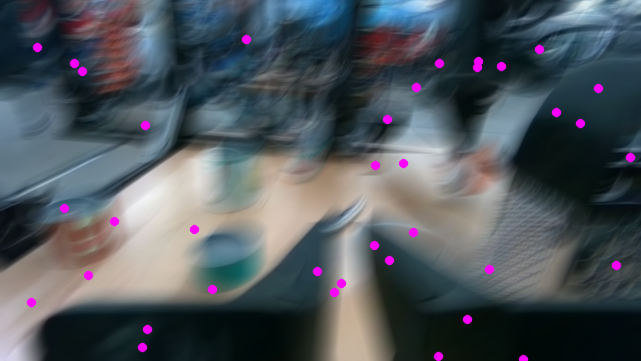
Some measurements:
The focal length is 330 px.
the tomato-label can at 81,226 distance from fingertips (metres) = 0.350
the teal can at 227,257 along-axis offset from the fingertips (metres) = 0.197
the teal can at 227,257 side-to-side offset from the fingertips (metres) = left 0.108
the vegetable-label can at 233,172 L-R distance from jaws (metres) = left 0.135
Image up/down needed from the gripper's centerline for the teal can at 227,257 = down
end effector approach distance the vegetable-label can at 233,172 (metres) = 0.348
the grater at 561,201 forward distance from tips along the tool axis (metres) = 0.051
